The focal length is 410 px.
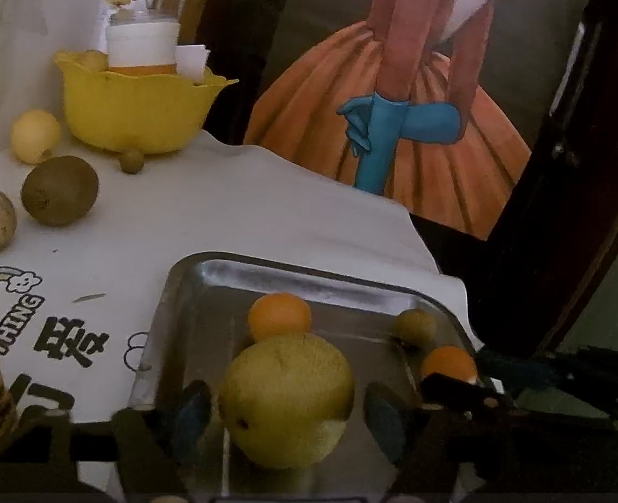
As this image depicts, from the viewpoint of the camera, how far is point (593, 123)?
28.48 inches

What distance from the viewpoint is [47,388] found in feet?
0.48

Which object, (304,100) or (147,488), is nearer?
(147,488)

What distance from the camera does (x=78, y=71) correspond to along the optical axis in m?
0.33

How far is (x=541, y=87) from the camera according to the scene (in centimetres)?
72.9

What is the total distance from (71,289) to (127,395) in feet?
0.28

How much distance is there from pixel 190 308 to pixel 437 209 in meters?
0.74

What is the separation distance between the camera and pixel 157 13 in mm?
365

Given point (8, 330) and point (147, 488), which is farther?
point (8, 330)

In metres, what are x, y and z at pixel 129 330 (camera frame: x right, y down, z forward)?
(-0.096, 0.041, 0.198)

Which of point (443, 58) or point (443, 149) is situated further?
point (443, 149)

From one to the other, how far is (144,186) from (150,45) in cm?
15.8

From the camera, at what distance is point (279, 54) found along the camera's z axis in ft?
2.30

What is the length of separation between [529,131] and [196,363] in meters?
0.86

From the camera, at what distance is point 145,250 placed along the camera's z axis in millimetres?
270

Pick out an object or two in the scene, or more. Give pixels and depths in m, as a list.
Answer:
- white cloth (229, 207): 0.373 m
- yellow bowl (137, 109): 0.359 m
- small green fruit (415, 327): 0.255 m
- pear (287, 401): 0.128 m
- kiwi (59, 191): 0.239 m
- lemon (36, 136): 0.311 m

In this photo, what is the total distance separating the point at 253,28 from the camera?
2.206ft

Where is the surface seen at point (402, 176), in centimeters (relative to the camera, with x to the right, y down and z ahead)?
(19.6, -15.8, 82.4)
